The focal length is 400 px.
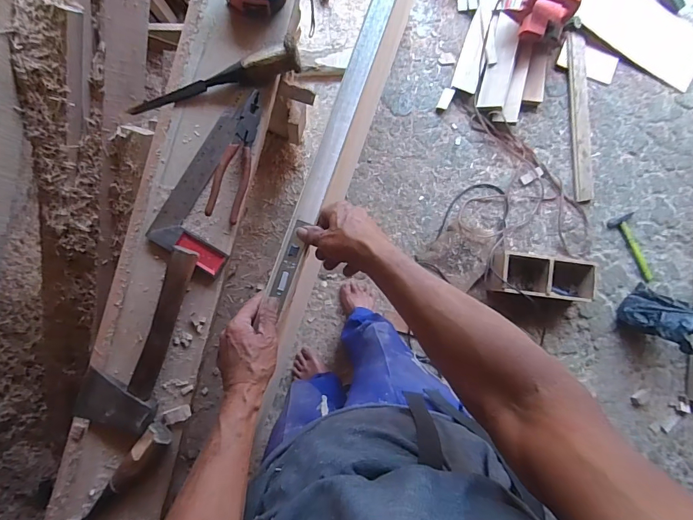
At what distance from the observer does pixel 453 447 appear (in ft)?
1.387

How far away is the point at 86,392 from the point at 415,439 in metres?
0.486

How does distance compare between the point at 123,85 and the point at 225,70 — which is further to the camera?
the point at 123,85

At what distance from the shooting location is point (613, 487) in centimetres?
23.2

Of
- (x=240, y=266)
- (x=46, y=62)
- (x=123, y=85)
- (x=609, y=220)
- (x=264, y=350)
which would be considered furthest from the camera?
(x=609, y=220)

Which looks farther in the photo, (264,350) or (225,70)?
(225,70)

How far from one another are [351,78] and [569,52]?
1161 millimetres

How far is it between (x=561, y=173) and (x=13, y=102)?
1.468 m

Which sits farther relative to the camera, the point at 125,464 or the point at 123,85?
the point at 123,85

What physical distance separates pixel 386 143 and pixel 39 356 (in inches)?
47.82

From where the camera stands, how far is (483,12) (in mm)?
1355

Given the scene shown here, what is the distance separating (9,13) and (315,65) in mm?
847

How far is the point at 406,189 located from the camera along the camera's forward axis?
1.338 m

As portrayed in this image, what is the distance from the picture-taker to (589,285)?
4.132 feet

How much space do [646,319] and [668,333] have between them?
7.4 cm

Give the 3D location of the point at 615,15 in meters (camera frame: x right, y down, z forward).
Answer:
(0.920, -0.844, 1.478)

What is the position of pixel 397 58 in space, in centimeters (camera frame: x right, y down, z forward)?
(16.1, -65.8, 133.5)

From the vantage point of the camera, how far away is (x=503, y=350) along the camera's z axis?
12.99 inches

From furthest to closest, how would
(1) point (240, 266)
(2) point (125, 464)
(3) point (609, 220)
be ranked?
(3) point (609, 220)
(1) point (240, 266)
(2) point (125, 464)

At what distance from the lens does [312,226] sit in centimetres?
54.2

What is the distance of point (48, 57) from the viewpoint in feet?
2.039

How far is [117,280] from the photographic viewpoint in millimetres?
635

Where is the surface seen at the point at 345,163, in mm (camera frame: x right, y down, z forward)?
(-9, -314, 1309)
